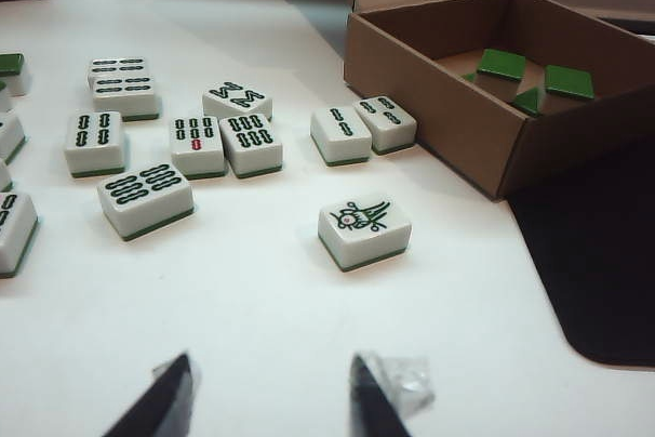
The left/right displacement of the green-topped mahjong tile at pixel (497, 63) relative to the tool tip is 0.14 m to the right.
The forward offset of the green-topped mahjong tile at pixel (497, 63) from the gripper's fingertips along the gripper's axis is 0.31 m.
